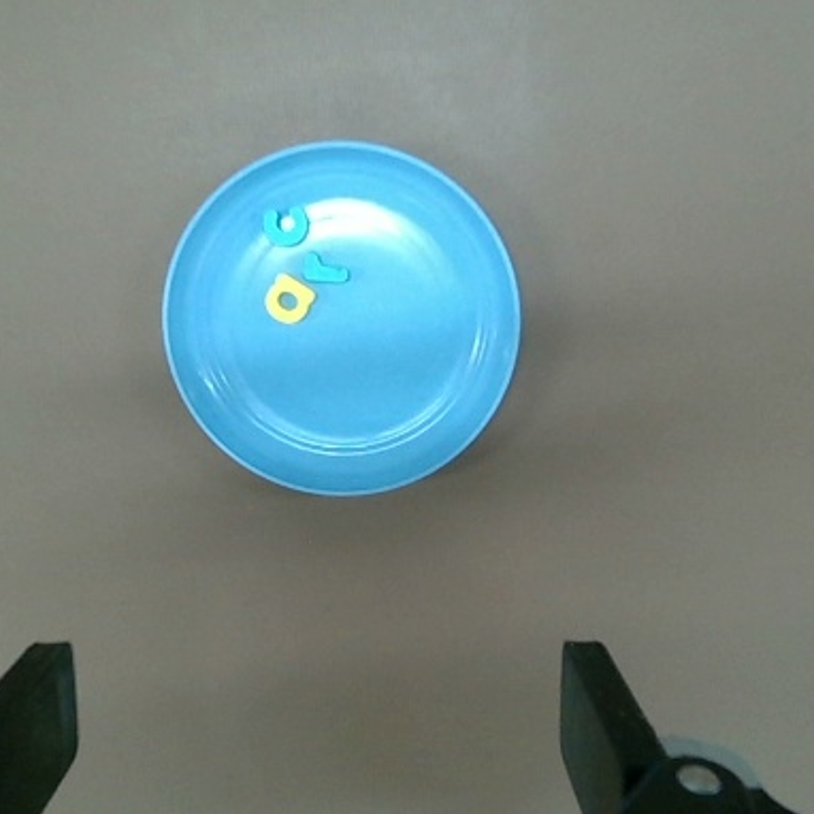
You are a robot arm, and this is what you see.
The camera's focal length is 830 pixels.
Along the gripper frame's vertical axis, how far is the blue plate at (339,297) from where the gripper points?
Up: 6.4 cm
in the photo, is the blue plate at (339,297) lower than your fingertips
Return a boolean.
False
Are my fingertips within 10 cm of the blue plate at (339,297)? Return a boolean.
False
